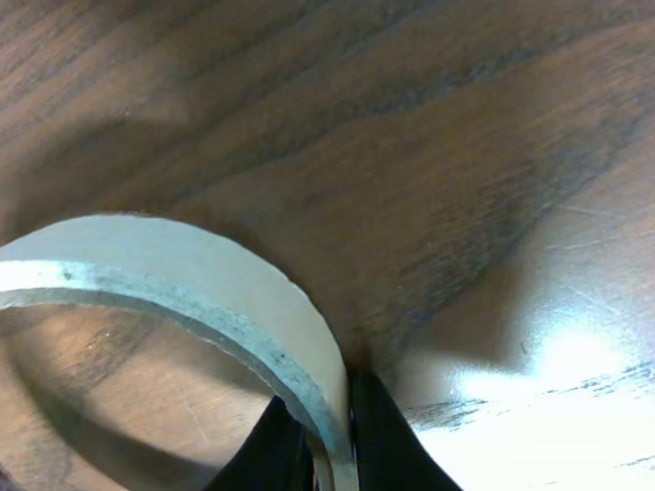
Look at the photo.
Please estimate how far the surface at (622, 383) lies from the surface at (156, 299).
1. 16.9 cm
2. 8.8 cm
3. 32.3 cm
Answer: 2
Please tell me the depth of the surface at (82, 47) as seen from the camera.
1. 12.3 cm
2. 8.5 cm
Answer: 2
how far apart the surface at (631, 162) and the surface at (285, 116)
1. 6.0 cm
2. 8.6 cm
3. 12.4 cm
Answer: 1
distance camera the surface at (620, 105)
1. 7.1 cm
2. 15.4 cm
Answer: 1
